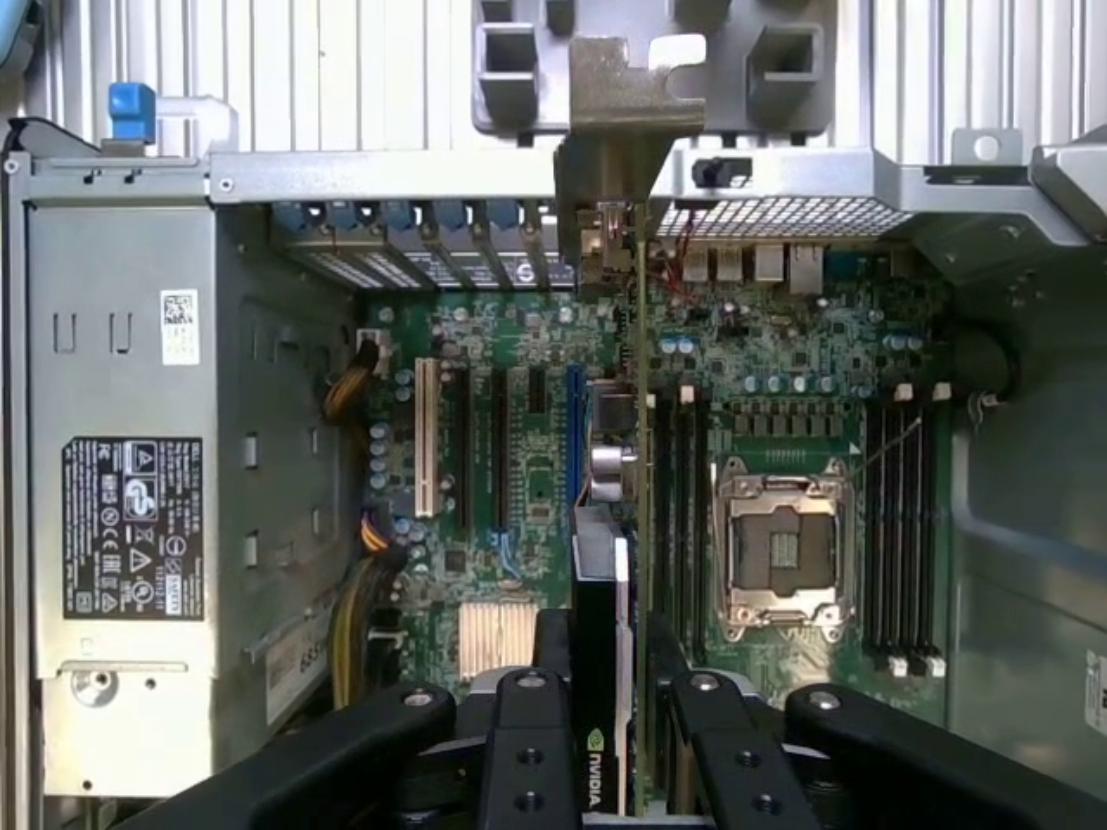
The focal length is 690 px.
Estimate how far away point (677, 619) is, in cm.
37.4
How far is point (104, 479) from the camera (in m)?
0.237
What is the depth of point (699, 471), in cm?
37.0
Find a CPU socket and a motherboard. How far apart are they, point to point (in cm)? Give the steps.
CPU socket: at (786, 552), depth ≈ 37.2 cm
Motherboard: at (779, 376), depth ≈ 37.1 cm
Offset across the image ≈ 9.6 cm
Depth offset = 37.2 − 37.1 = 0.1 cm
Straight-line distance = √(offset across the image² + depth offset²) = √(9.6² + 0.1²) = 9.6 cm
